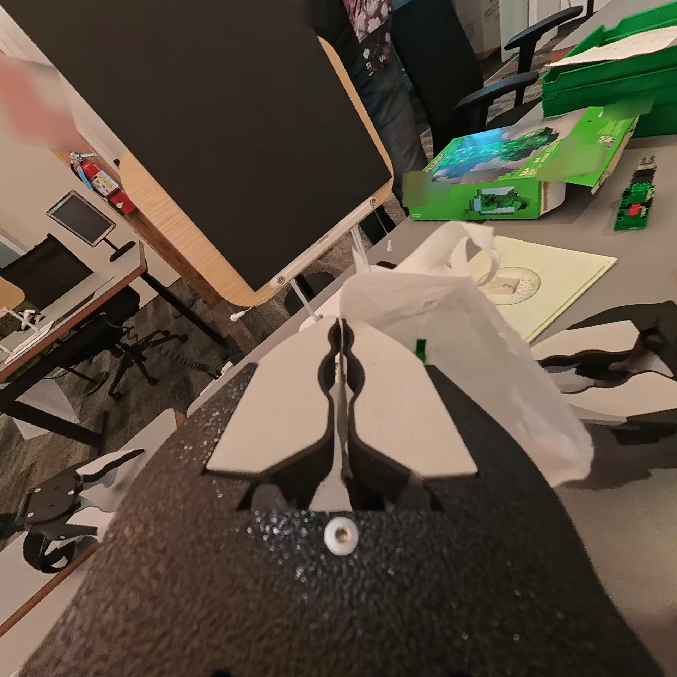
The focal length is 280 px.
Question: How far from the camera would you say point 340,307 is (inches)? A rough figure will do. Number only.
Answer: 5

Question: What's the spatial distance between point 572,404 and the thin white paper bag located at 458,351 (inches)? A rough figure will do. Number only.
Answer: 5

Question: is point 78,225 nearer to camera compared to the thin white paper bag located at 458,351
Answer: No

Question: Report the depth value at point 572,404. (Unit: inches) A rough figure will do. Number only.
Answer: 8

